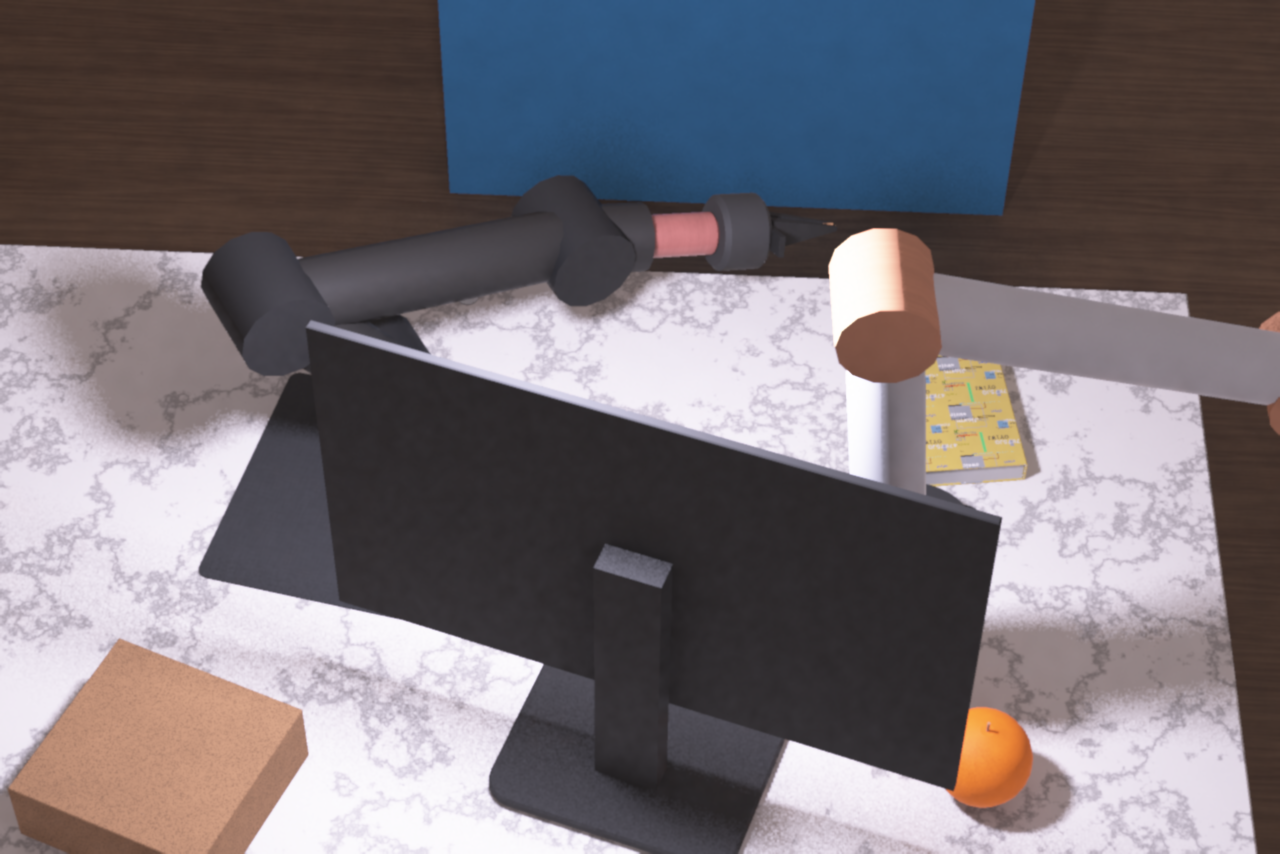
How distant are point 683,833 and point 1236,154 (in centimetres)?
192.0

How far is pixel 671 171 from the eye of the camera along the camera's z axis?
3.615m

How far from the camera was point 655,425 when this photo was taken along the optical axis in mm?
1894

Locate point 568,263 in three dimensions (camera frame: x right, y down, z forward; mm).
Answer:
(-65, -148, 2380)

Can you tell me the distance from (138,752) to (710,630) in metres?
0.485

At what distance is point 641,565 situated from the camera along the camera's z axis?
6.557 ft

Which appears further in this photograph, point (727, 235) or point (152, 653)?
point (727, 235)

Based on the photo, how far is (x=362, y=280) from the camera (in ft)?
7.358

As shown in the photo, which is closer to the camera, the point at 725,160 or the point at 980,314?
the point at 980,314

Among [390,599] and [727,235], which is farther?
[727,235]

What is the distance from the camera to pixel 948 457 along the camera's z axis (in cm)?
241.9

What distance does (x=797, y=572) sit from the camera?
195.5 centimetres

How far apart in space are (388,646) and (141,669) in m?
0.222

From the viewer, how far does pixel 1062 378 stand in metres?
2.518

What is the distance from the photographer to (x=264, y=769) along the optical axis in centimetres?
213.4

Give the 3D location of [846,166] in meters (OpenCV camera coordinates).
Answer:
(0.283, -0.356, 3.592)

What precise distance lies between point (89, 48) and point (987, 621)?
6.720 feet
